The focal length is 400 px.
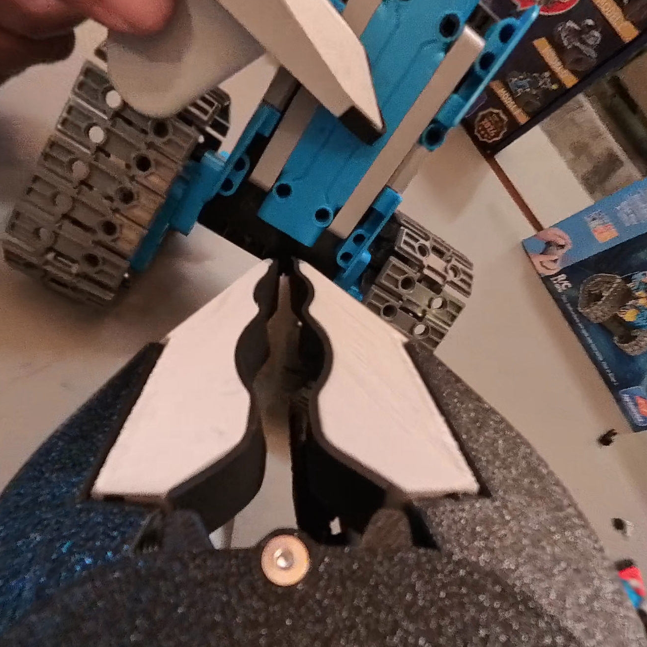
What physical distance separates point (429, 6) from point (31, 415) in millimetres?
182

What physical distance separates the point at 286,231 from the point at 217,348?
6.1cm

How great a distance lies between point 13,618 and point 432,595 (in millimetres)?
52

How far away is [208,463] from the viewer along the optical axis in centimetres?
6.7

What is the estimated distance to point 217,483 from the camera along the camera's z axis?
2.65 inches

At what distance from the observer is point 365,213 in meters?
0.14

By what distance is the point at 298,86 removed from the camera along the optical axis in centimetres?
11.8

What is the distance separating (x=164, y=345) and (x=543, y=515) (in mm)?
79

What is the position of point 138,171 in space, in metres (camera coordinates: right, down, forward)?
(-0.059, -0.048, 0.118)

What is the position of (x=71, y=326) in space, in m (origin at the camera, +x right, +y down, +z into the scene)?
(-0.102, 0.001, 0.151)

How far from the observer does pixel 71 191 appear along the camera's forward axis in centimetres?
11.7

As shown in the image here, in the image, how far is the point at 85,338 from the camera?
15.3 cm

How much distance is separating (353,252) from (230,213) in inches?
1.85

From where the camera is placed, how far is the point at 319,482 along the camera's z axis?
0.08 meters

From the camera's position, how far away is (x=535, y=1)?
316 mm

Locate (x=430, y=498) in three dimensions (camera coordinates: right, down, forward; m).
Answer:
(0.016, 0.027, 0.066)

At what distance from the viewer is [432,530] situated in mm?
62

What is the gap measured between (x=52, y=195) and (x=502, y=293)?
0.31 meters
